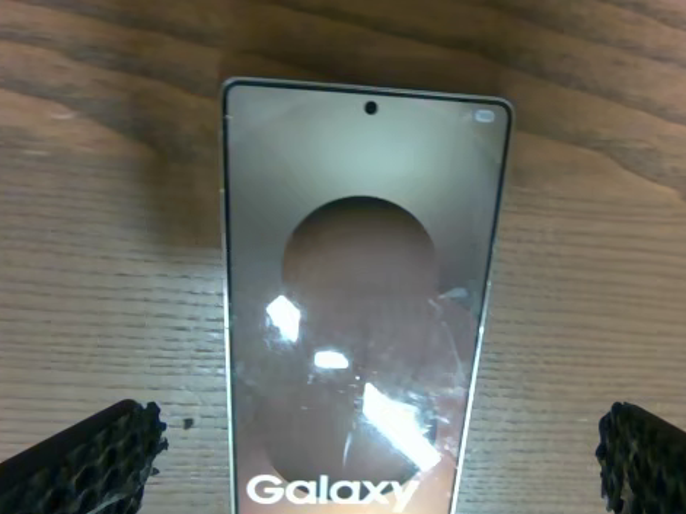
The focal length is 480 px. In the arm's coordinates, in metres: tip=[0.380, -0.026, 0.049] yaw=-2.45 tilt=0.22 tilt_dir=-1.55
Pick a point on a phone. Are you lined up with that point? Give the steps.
Phone: at (366, 166)
Going straight down, the gripper lands at: (353, 318)
Error right in the picture ~ 0.004 m
Error up in the picture ~ 0.047 m
Picture right, in the arm's axes = (cos(yaw), sin(yaw)) = (cos(-2.45), sin(-2.45)) = (-0.770, -0.638)
Picture up, in the arm's axes = (-sin(yaw), cos(yaw)) = (0.638, -0.770)
Move = error right * picture right + error up * picture up = 0.004 * (-0.770, -0.638) + 0.047 * (0.638, -0.770) = (0.027, -0.039) m
Goal = tip + move = (0.380, -0.026) + (0.027, -0.039) = (0.407, -0.065) m
Length of the move = sqrt(0.027**2 + (-0.039)**2) = 0.047 m
Lined up (within 0.02 m)? 0.047 >= 0.02, so no
